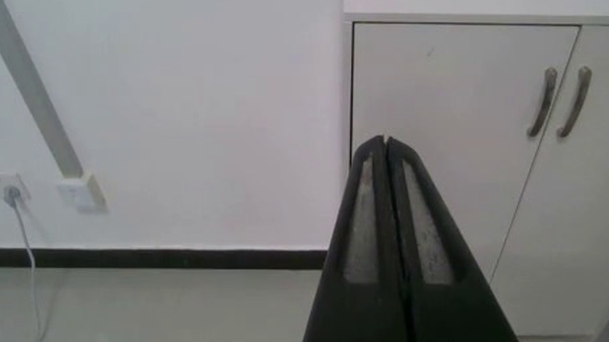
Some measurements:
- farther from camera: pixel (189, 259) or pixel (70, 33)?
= pixel (189, 259)
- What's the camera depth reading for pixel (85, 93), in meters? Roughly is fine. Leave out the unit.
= 0.79
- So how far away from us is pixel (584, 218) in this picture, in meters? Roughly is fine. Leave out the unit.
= 0.56
